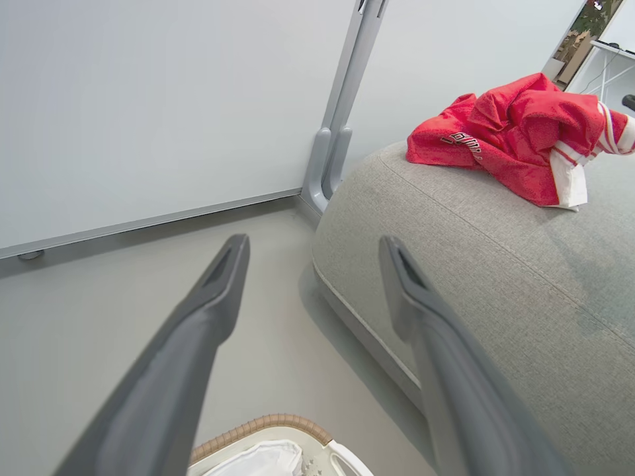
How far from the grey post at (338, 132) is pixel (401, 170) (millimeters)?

roughly 355 mm

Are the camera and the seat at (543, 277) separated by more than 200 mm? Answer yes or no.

yes

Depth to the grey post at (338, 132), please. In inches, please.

roughly 29.3 in

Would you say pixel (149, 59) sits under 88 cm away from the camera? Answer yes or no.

yes

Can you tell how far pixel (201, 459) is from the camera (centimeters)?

roughly 28.8 cm

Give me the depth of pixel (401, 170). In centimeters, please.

roughly 43.2 cm

